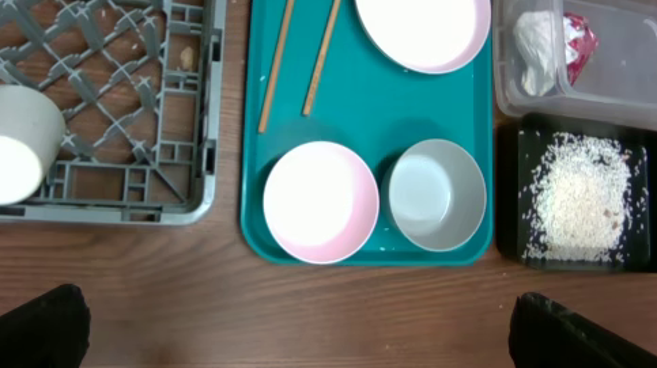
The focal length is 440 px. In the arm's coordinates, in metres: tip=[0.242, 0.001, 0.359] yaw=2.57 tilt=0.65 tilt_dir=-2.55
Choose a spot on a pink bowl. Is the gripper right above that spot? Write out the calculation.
Pink bowl: at (321, 186)
Spot straight below the gripper: (193, 232)
Gap right in the picture ≈ 0.127 m
Gap up in the picture ≈ 0.048 m
Picture right, in the arm's axes = (cos(yaw), sin(yaw)) = (cos(2.57), sin(2.57)) = (-0.841, 0.541)
Picture up, in the arm's axes = (-sin(yaw), cos(yaw)) = (-0.541, -0.841)
Move = gap right × picture right + gap up × picture up = 0.127 × (-0.841, 0.541) + 0.048 × (-0.541, -0.841) = (-0.133, 0.028) m
Target = tip + move = (0.242, 0.001) + (-0.133, 0.028) = (0.109, 0.029) m
Length of the move = √((-0.133)² + 0.028²) = 0.136 m
Lined up (within 0.02 m)? 0.136 ≥ 0.02, so no
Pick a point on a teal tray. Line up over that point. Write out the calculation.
Teal tray: at (388, 106)
Spot straight below the gripper: (193, 232)
Gap right in the picture ≈ 0.216 m
Gap up in the picture ≈ 0.146 m
Picture right, in the arm's axes = (cos(yaw), sin(yaw)) = (cos(2.57), sin(2.57)) = (-0.841, 0.541)
Picture up, in the arm's axes = (-sin(yaw), cos(yaw)) = (-0.541, -0.841)
Move = gap right × picture right + gap up × picture up = 0.216 × (-0.841, 0.541) + 0.146 × (-0.541, -0.841) = (-0.261, -0.006) m
Target = tip + move = (0.242, 0.001) + (-0.261, -0.006) = (-0.019, -0.005) m
Length of the move = √((-0.261)² + (-0.006)²) = 0.261 m
Lined up to begin with (within 0.02 m)? 0.261 ≥ 0.02, so no
